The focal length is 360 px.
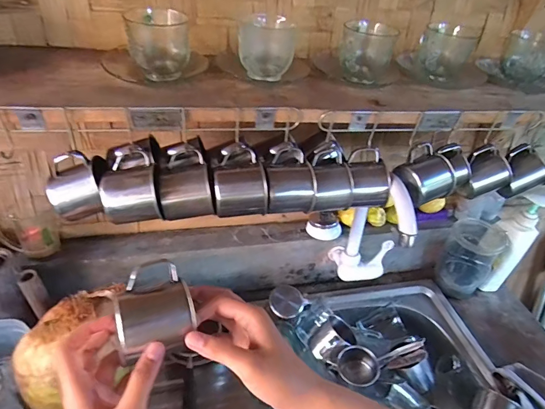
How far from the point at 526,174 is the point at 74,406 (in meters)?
0.662

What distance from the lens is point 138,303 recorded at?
30.7 cm

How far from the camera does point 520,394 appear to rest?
1.903 ft

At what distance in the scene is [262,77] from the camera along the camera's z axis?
0.529 meters

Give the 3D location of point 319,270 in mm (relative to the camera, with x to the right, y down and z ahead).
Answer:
(102, 144, 788)

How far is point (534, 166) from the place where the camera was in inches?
22.43

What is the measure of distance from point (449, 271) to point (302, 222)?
0.328 metres

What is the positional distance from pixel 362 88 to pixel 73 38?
0.440 metres

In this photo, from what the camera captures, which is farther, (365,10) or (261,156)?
(365,10)

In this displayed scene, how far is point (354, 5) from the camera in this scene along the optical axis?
2.019 feet

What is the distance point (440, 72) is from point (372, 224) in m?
0.321

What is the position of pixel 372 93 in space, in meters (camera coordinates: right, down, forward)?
(0.147, -0.164, 0.535)

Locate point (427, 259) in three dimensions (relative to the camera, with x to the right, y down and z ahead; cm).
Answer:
(35.3, 12.5, 82.9)

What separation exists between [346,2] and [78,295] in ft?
2.156

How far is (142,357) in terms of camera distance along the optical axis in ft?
0.946

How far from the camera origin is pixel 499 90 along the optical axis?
594mm

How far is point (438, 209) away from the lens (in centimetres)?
81.5

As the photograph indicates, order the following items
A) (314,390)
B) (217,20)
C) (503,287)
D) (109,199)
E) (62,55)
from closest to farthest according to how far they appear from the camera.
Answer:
1. (314,390)
2. (109,199)
3. (62,55)
4. (217,20)
5. (503,287)

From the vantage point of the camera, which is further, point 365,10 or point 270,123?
point 365,10

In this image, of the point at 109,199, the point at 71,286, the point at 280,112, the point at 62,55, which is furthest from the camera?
the point at 71,286

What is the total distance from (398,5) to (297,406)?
638 millimetres

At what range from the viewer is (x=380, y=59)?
1.797 ft

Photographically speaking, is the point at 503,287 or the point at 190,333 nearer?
the point at 190,333
